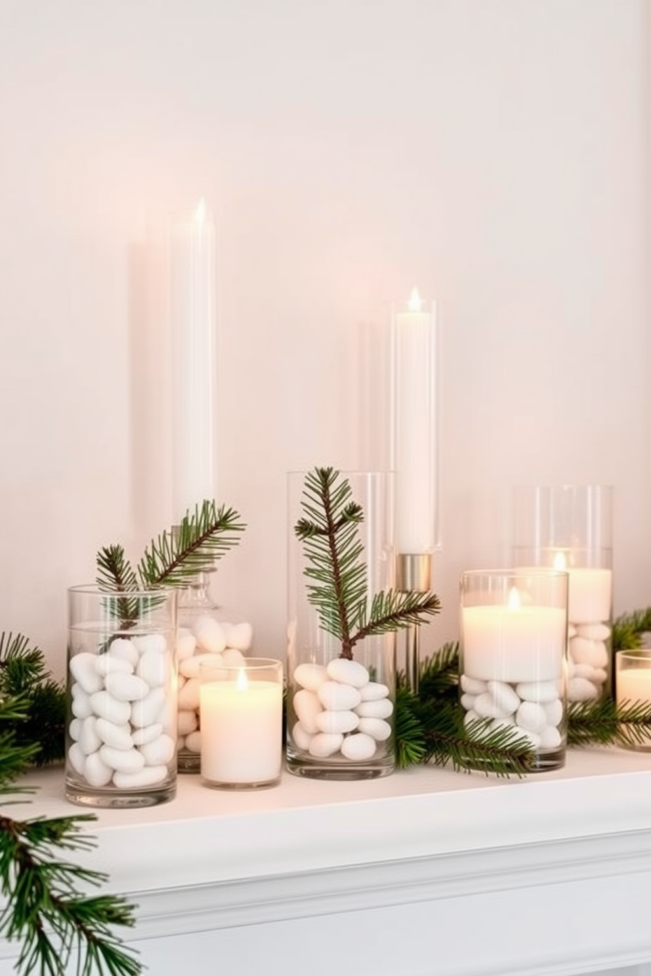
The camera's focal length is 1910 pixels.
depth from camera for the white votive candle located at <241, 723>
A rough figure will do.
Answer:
The z-distance from the camera to the white votive candle located at <241, 723> is 5ft.
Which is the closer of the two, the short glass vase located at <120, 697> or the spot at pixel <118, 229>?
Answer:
Measured from the camera, the closer of the short glass vase located at <120, 697> and the spot at pixel <118, 229> is the short glass vase located at <120, 697>.
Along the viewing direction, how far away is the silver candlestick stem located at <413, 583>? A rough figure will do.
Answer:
The silver candlestick stem located at <413, 583> is at a depth of 5ft.
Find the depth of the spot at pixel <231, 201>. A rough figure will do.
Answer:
The spot at pixel <231, 201> is at a depth of 5ft.
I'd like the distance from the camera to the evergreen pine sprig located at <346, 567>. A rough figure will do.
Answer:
The camera sees the evergreen pine sprig located at <346, 567> at a depth of 5ft.
